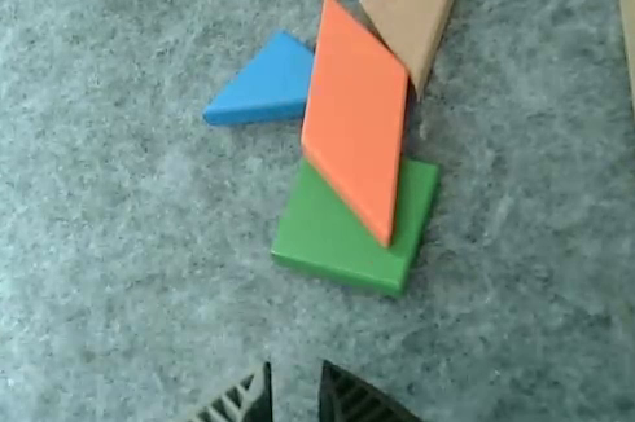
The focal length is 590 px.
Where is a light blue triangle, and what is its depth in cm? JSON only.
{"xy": [261, 86], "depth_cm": 15.2}
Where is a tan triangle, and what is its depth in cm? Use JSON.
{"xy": [416, 11], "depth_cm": 15.1}
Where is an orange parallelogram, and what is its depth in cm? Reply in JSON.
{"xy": [355, 114], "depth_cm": 14.5}
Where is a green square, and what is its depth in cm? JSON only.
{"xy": [332, 250], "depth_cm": 13.9}
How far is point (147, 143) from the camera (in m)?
0.152
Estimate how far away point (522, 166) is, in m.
0.140
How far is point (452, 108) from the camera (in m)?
0.145
